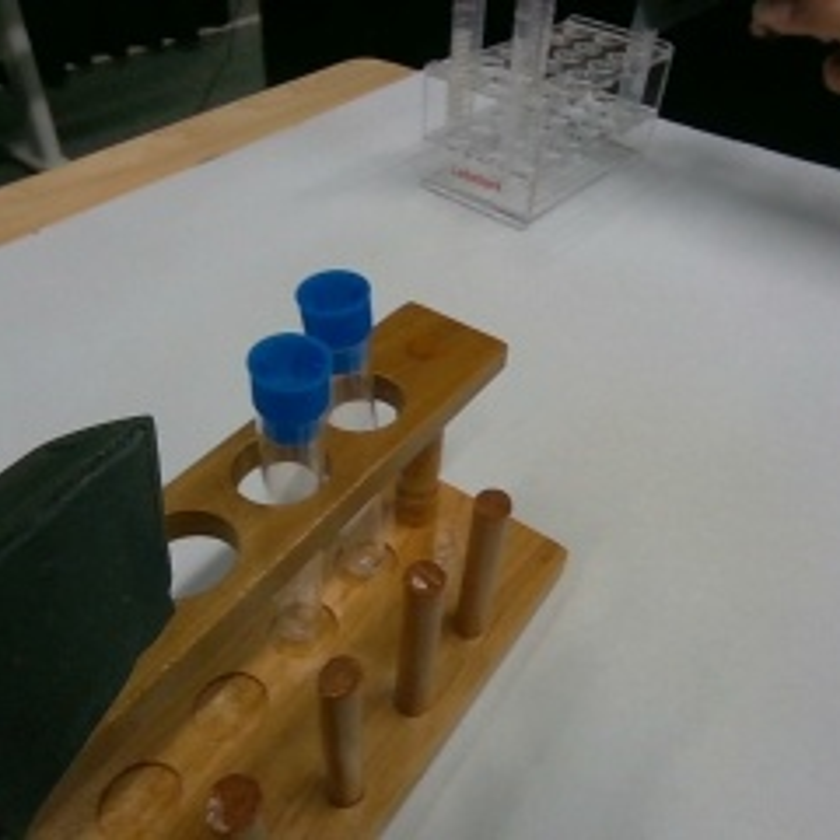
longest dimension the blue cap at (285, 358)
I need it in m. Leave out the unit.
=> 0.022
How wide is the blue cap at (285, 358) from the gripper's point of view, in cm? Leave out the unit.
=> 1.4
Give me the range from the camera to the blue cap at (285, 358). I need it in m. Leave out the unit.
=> 0.149
